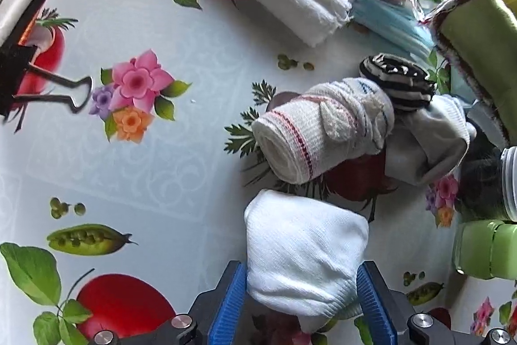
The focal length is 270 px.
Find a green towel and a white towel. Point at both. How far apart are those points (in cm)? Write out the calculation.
Green towel: pixel (475, 30), depth ≈ 10.4 cm
White towel: pixel (304, 246), depth ≈ 12.3 cm
Gap across the image ≈ 14.6 cm
Depth gap = 12.3 − 10.4 = 1.9 cm
Total distance = √(gap across the image² + depth gap²) = √(14.6² + 1.9²) = 14.7 cm
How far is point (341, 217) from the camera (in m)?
0.135
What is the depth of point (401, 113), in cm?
16.7
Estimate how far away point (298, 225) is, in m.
0.126
